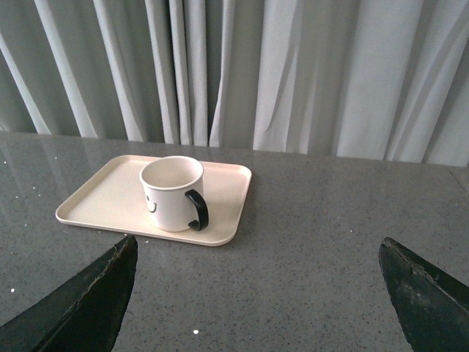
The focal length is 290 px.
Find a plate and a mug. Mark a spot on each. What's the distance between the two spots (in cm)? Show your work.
Plate: pixel (111, 199), depth ≈ 51.8 cm
Mug: pixel (172, 192), depth ≈ 40.1 cm
Difference across the image ≈ 13.6 cm
Depth difference = 51.8 - 40.1 = 11.7 cm
Straight-line distance = sqrt(difference across the image^2 + depth difference^2) = sqrt(13.6^2 + 11.7^2) = 17.9 cm
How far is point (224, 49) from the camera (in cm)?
56.0
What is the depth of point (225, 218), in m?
0.474
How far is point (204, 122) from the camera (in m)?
0.667
